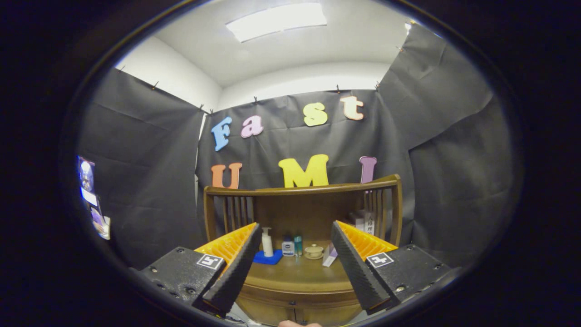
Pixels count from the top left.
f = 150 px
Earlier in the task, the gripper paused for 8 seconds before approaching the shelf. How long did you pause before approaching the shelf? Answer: 8 seconds
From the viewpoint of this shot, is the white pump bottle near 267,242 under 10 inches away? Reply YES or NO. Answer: NO
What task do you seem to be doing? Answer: Handling toiletries on a wooden shelf
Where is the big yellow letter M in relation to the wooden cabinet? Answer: The yellow letter M is just above the top edge of the wooden cabinet.
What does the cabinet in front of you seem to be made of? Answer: The cabinet seems to be made of wood.
